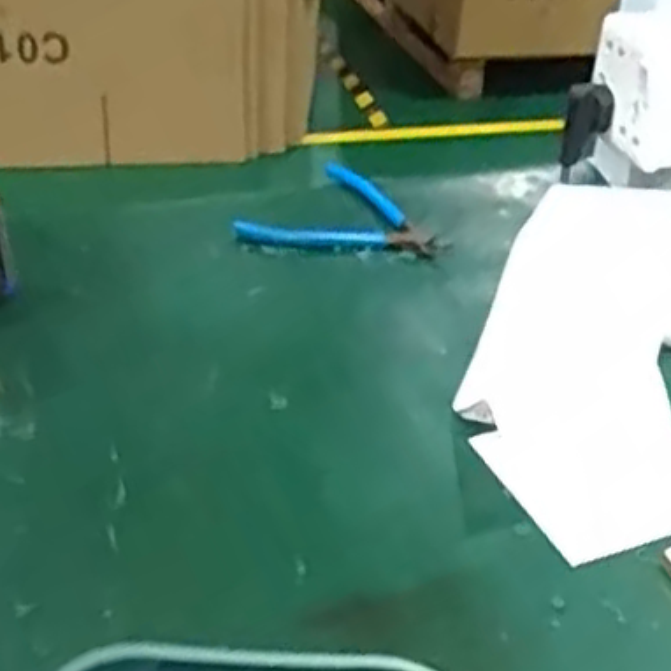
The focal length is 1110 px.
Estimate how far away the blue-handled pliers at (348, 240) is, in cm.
80.0
